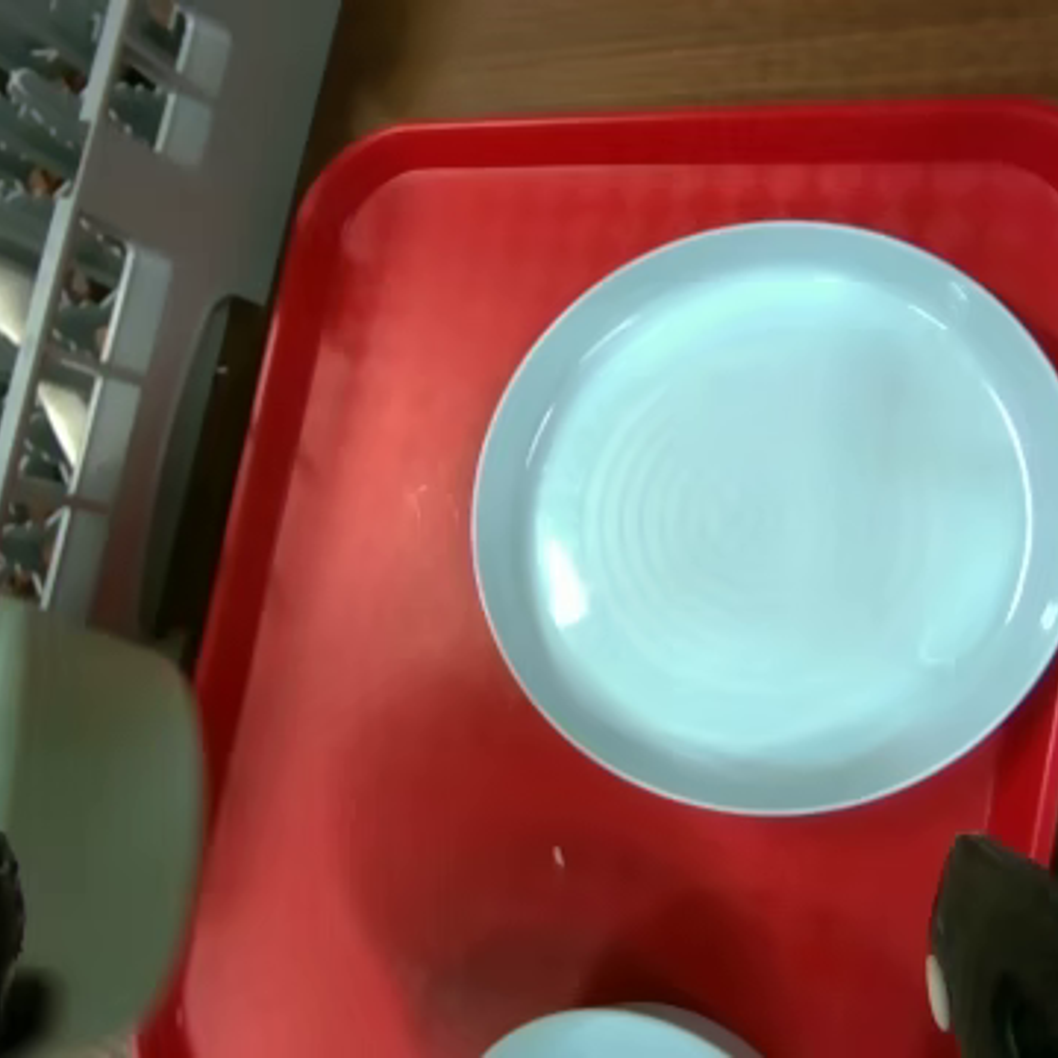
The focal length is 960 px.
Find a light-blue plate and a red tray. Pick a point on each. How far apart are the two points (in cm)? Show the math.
Light-blue plate: at (783, 504), depth: about 30.7 cm
Red tray: at (456, 886), depth: about 33.9 cm
Difference in the image plane: about 17.1 cm
Depth difference = 33.9 - 30.7 = 3.2 cm
Straight-line distance = sqrt(difference in the image plane^2 + depth difference^2) = sqrt(17.1^2 + 3.2^2) = 17.4 cm
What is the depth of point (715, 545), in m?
0.314
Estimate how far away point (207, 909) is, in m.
0.384
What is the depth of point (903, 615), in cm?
28.6
